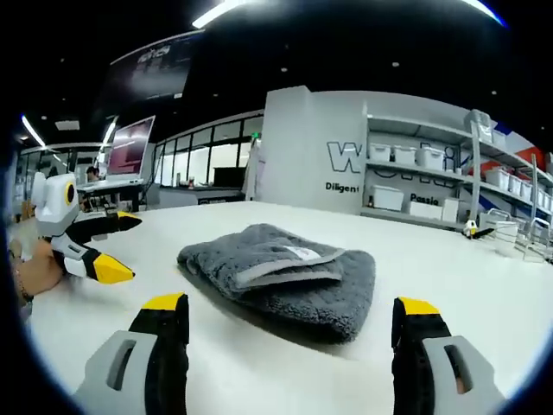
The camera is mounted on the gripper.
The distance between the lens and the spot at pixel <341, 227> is 0.6 metres.
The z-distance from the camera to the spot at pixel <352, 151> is 2.5 metres.
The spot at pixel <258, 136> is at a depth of 3.7 metres.
